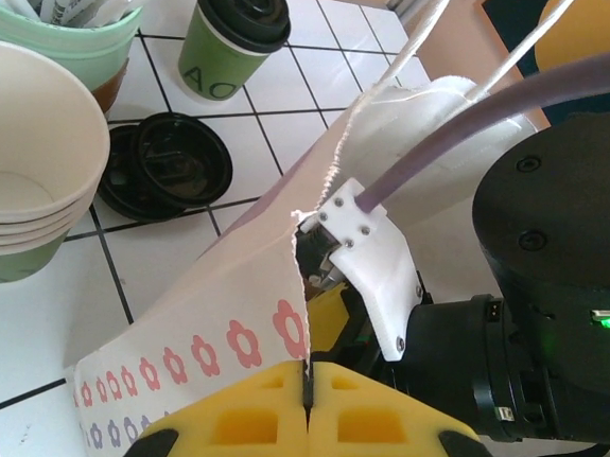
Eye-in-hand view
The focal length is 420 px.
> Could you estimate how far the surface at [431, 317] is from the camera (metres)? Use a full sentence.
Seen from the camera, the surface at [431, 317] lies at a depth of 0.181 m.
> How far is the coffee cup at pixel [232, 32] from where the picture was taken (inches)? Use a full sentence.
The range from the camera to the coffee cup at pixel [232, 32] is 13.6 in.
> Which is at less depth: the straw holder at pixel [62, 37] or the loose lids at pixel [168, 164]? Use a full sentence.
Comparing the straw holder at pixel [62, 37] and the loose lids at pixel [168, 164], the smaller distance from the camera belongs to the straw holder.
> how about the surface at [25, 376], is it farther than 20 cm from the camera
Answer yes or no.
yes
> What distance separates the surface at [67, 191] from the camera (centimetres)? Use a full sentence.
The z-distance from the camera to the surface at [67, 191] is 25.7 cm.
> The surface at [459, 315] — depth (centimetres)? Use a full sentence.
The camera sees the surface at [459, 315] at a depth of 17.3 cm.
